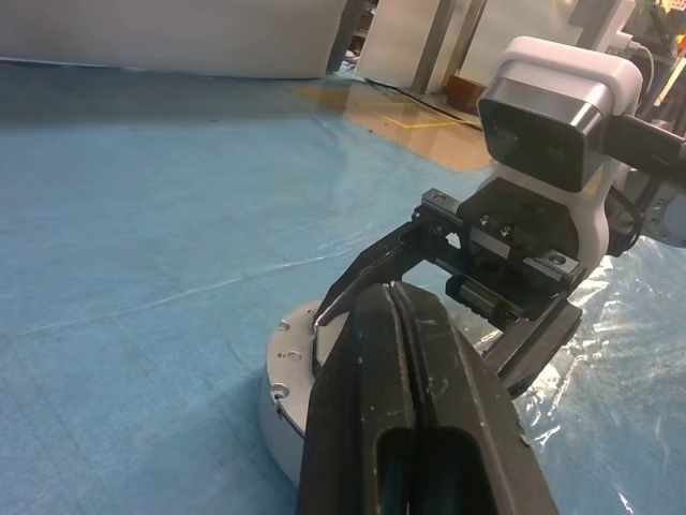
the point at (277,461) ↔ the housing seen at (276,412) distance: 23 mm
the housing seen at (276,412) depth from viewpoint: 144 mm
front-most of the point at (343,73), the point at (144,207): the point at (144,207)
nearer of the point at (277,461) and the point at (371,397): the point at (371,397)
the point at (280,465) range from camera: 152 mm
